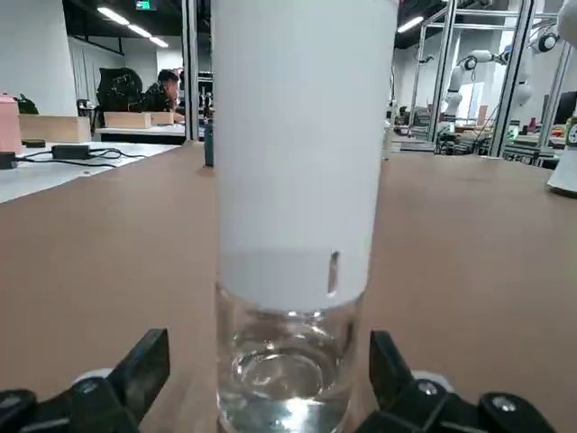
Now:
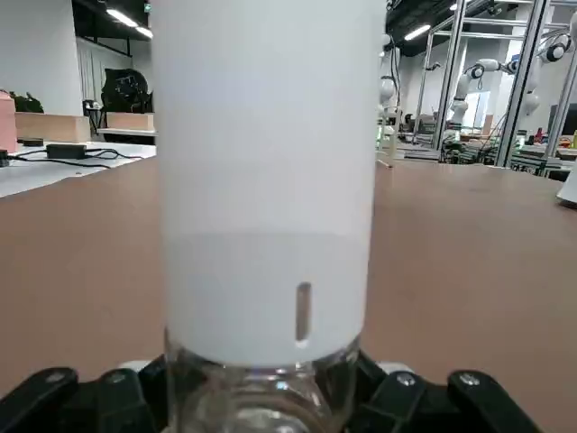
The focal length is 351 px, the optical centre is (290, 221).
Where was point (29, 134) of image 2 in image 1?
[30, 136]
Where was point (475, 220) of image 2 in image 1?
[469, 208]
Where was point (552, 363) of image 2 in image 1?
[534, 326]
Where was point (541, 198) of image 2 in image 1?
[533, 186]
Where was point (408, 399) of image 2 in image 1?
on the gripper
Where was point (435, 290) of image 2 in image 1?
[432, 269]
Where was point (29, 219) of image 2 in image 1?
[51, 216]
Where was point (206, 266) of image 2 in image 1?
[258, 235]
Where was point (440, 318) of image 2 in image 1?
[437, 293]
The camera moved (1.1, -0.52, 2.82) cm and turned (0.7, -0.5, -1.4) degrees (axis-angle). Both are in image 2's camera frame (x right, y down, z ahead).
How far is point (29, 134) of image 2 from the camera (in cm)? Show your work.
Match in image 1: (30, 136)
Lens distortion: small
Without the rotation = (30, 136) rotated by (-0.7, 0.5, 1.4) degrees = (38, 135)
Disparity in x = 38 - 29 = 9 px, too small to triangulate
Depth ≈ 124.4 cm
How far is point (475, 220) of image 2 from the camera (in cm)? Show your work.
Match in image 1: (469, 208)
Lens distortion: small
Without the rotation = (469, 208) rotated by (-0.7, 0.5, 1.4) degrees = (473, 217)
Disparity in y = 217 - 220 = -3 px, too small to triangulate
Depth ≈ 51.9 cm
